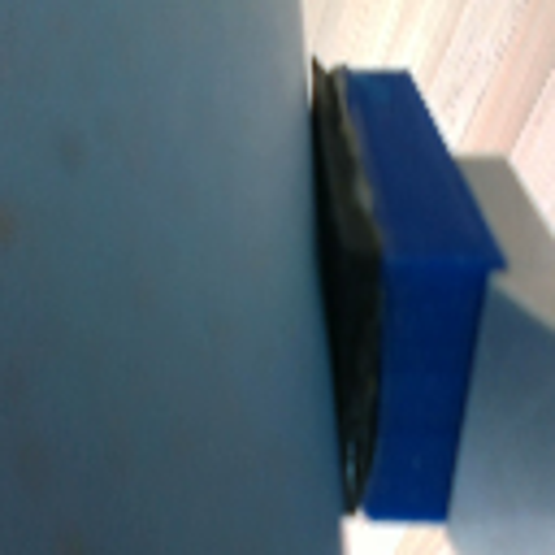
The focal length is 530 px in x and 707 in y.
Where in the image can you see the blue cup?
(153, 284)

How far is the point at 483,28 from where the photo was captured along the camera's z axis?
1.093 feet
